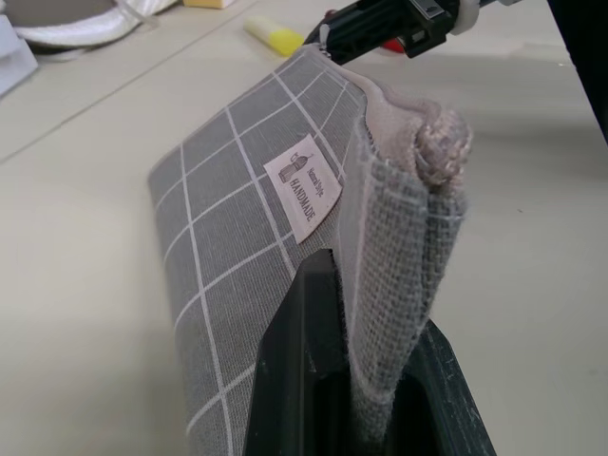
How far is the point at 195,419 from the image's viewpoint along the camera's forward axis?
4.41 inches

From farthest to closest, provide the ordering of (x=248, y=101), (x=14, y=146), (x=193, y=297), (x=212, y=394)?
1. (x=14, y=146)
2. (x=248, y=101)
3. (x=193, y=297)
4. (x=212, y=394)

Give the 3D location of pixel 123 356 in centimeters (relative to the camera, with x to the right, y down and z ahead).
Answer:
(-6.6, 4.6, 13.5)

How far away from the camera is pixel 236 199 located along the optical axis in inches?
5.96

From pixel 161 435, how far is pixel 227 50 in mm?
364

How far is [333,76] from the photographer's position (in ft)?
0.492

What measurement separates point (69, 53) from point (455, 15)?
363 millimetres

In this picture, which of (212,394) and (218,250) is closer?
(212,394)

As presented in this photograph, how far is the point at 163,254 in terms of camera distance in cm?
16.9

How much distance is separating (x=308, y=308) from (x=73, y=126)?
0.285 m

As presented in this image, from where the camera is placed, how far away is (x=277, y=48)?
373 mm

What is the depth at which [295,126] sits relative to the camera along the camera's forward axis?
0.153 m

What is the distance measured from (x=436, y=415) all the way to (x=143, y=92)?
335 millimetres

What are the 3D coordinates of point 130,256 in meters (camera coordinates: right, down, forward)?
(-0.079, 0.012, 0.171)

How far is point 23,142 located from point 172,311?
21.1 centimetres

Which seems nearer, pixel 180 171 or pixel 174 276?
pixel 174 276

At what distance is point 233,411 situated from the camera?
10.2cm

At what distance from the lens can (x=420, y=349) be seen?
61mm

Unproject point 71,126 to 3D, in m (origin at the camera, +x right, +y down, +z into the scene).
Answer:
(-0.172, -0.077, 0.275)

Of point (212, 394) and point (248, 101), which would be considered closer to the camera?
point (212, 394)

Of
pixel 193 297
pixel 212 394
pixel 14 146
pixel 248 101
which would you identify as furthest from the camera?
pixel 14 146

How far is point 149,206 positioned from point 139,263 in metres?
0.041

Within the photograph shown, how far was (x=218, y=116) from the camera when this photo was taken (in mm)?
217
